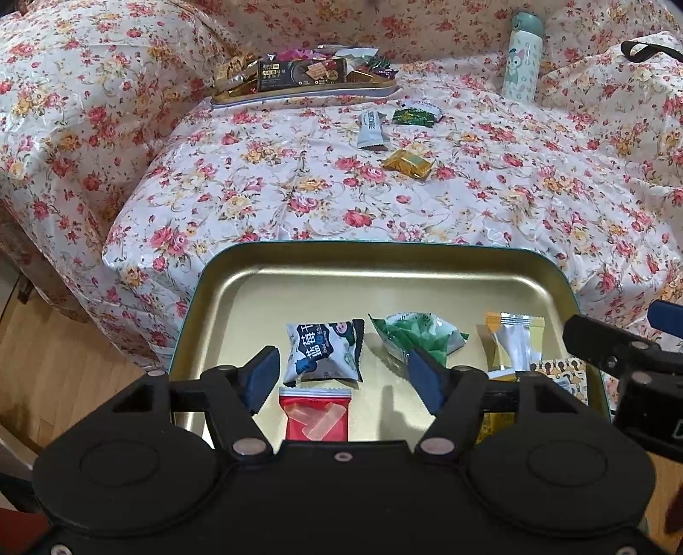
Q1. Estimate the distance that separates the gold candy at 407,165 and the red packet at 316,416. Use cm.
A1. 26.4 cm.

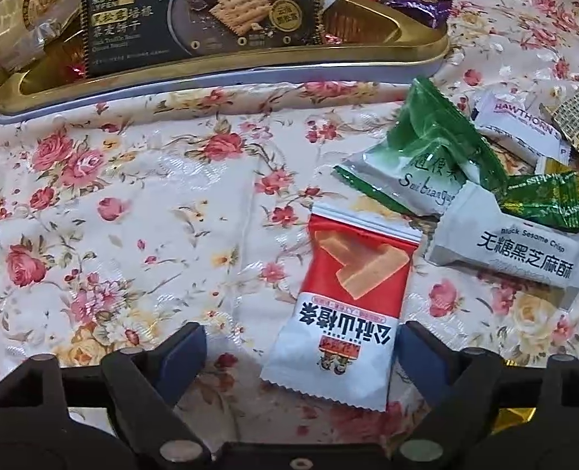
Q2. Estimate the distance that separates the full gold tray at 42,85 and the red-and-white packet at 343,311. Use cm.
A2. 22.0 cm.

